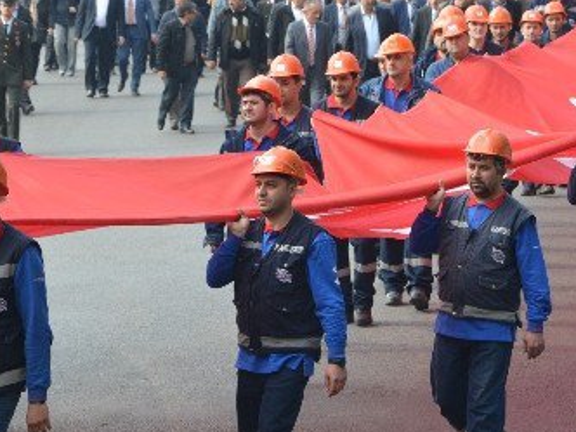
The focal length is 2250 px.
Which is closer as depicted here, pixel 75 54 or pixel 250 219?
pixel 250 219

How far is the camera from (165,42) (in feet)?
89.6

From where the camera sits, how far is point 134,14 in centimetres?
3255

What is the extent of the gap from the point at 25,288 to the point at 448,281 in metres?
2.62

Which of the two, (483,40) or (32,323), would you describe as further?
(483,40)

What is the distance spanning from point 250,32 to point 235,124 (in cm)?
203

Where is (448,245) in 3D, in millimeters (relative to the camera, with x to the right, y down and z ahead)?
(814, 150, 11380)

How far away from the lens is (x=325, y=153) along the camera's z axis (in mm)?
13386

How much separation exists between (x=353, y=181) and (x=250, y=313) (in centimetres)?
268

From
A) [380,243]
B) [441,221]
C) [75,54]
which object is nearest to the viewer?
[441,221]

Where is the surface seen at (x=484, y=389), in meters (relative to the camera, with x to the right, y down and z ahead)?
(0.97, 0.86, 11.10)

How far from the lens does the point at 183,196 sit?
1182 cm

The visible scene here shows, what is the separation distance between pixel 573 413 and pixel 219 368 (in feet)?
7.97

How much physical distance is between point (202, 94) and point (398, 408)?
2060 cm

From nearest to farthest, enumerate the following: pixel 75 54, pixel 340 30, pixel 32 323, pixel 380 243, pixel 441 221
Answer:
pixel 32 323 < pixel 441 221 < pixel 380 243 < pixel 340 30 < pixel 75 54

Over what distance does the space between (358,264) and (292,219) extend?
5.66m

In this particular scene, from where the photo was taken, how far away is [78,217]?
1113 centimetres

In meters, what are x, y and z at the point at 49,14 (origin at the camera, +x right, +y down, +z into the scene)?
(-3.65, -3.08, 34.37)

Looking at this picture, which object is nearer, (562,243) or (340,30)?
(562,243)

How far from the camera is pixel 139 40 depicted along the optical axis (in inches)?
1297

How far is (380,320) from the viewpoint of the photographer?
16146 mm

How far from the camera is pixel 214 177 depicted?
40.1ft

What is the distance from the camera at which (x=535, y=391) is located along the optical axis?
1384 cm
